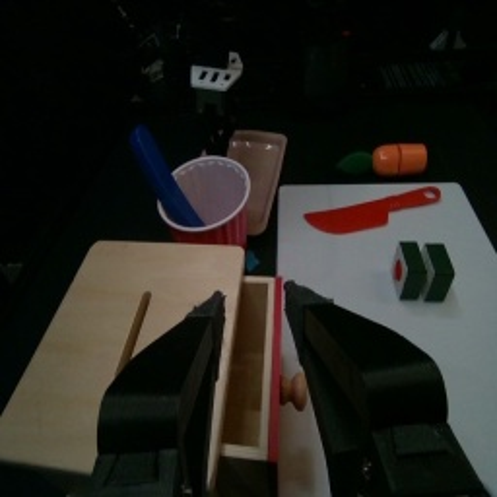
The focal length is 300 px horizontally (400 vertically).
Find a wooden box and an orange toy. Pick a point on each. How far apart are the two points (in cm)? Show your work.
Wooden box: at (117, 331), depth ≈ 22.2 cm
Orange toy: at (398, 156), depth ≈ 44.1 cm
Gap across the image ≈ 35.5 cm
Depth gap = 44.1 - 22.2 = 21.9 cm
Total distance = √(gap across the image² + depth gap²) = √(35.5² + 21.9²) = 41.7 cm
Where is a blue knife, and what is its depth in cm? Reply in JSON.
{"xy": [152, 165], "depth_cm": 29.4}
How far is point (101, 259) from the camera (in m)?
0.265
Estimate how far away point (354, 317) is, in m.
0.102
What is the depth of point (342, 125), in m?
0.563
